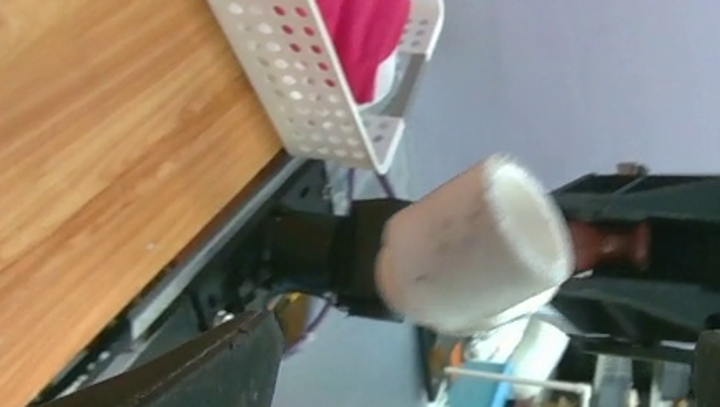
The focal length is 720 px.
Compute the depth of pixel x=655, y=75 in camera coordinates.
~0.697 meters

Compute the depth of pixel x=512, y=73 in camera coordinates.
~0.762 meters

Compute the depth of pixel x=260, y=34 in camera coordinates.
~0.499 meters

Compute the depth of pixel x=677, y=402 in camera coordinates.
~4.395 meters

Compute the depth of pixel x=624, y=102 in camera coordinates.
~0.727 meters

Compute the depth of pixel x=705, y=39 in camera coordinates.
~0.660 meters

